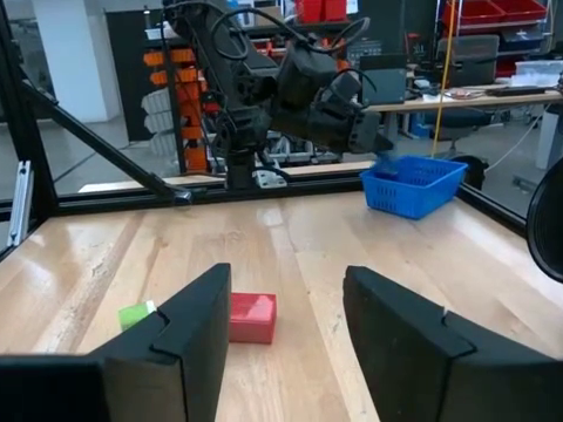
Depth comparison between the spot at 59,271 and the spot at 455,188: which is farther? spot at 455,188
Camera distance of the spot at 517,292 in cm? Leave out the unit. 41.6
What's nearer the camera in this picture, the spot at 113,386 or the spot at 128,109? spot at 113,386
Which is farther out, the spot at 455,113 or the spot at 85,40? spot at 85,40
